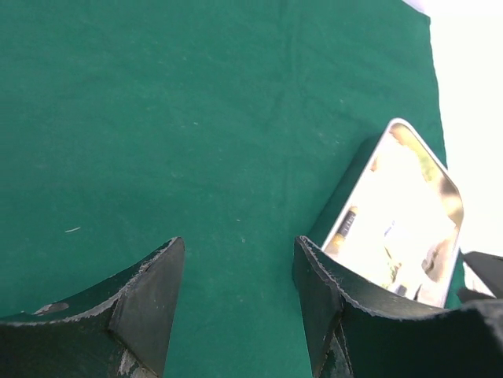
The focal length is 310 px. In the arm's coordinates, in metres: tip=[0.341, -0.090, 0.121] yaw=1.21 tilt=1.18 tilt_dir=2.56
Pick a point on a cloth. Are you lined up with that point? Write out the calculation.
Cloth: at (205, 122)
Going straight down, the gripper lands at: (181, 256)
Offset right in the image ≈ 0.013 m
Offset up in the image ≈ 0.118 m
Image right, in the arm's axes = (cos(yaw), sin(yaw)) = (cos(1.21), sin(1.21)) = (0.353, 0.936)
Image up, in the arm's axes = (-sin(yaw), cos(yaw)) = (-0.936, 0.353)
Move = offset right × image right + offset up × image up = 0.013 × (0.353, 0.936) + 0.118 × (-0.936, 0.353) = (-0.106, 0.054) m
Target = tip + move = (0.341, -0.090) + (-0.106, 0.054) = (0.235, -0.036) m
Distance to move = √((-0.106)² + 0.054²) = 0.119 m
Lined up (within 0.02 m)? 0.119 ≥ 0.02, so no
